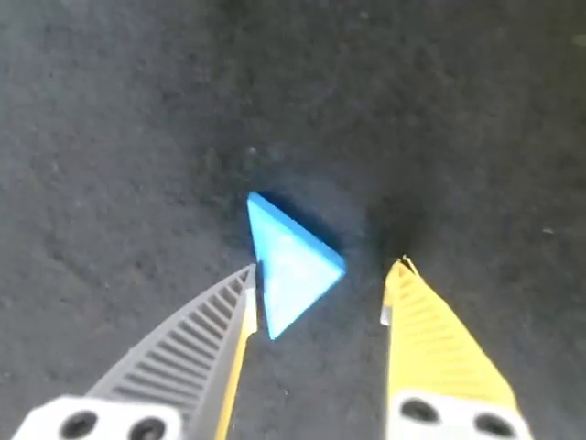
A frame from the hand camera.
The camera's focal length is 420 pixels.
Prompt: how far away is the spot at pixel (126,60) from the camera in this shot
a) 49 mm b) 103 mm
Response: b

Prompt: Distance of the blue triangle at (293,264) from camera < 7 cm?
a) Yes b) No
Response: b

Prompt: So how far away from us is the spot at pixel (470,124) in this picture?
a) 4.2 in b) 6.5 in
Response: a

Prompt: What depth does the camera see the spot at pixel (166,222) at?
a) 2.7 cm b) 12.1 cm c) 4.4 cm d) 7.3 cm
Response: b

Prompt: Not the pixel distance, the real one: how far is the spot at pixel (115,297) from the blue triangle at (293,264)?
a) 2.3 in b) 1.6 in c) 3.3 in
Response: a

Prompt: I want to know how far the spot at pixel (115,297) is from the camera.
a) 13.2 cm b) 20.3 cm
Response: a

